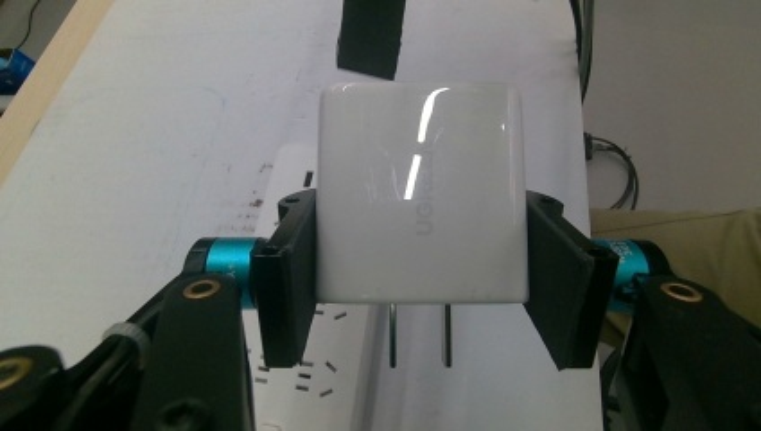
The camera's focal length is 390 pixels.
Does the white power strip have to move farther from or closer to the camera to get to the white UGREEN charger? closer
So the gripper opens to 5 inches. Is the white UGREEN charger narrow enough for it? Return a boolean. true
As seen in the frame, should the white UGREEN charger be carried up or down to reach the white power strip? down
